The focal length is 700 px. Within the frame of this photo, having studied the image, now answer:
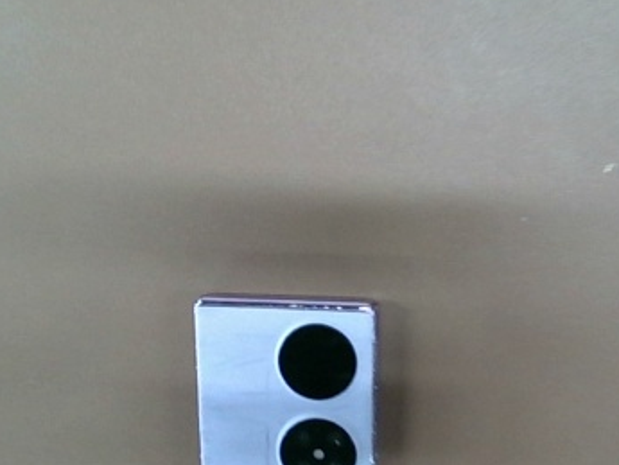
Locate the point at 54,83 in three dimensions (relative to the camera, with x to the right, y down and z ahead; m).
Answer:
(-0.103, -0.060, 0.296)

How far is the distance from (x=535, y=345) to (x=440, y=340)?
39 millimetres

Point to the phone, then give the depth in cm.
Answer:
(287, 401), 28.0 cm

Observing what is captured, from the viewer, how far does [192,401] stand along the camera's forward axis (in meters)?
0.306

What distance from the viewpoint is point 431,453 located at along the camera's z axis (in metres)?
0.289

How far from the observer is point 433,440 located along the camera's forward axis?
28.8cm

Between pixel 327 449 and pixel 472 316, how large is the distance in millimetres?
80

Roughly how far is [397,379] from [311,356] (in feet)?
0.132

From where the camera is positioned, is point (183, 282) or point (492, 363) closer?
point (492, 363)

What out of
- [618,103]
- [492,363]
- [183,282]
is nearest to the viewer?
[618,103]

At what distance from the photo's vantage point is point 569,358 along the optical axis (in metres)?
0.272

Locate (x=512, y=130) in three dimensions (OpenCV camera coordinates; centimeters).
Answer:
(7.8, -3.9, 26.5)

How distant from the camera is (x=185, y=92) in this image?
0.287 meters

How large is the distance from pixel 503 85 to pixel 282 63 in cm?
8.6

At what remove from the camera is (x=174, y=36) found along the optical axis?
0.932 ft

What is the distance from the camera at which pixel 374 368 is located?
0.903 feet

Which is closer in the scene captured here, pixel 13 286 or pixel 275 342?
pixel 275 342

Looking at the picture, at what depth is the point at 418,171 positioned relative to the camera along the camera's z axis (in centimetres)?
27.4
